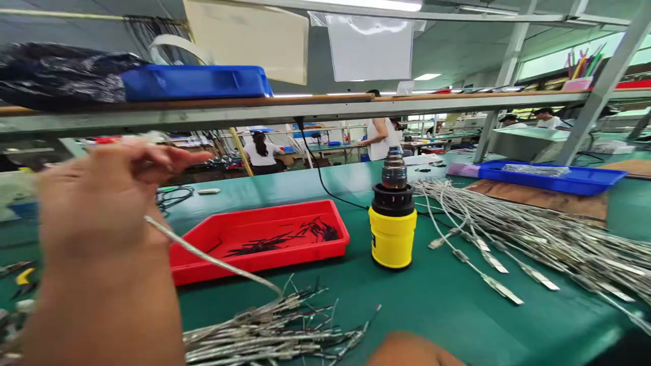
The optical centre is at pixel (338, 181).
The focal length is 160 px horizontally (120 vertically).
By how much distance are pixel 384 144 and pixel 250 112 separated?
1.392 metres

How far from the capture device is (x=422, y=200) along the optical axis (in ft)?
1.859

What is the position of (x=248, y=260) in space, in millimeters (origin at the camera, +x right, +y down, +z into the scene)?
(-160, 188, 284)

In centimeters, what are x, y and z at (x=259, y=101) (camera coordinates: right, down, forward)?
(-17.5, -23.5, 35.3)

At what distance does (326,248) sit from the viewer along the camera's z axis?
0.313 meters

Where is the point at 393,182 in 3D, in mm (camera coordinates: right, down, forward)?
(85, 2, 246)

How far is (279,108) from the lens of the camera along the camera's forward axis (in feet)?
1.194

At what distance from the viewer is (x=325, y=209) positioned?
526 millimetres

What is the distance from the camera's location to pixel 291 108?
37.5 cm

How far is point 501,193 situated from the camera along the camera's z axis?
609mm

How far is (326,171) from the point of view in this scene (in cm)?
243.2

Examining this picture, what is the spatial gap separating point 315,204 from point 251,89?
41.8 centimetres

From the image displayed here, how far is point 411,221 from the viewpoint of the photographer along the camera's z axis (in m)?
0.255

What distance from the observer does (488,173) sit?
762 mm
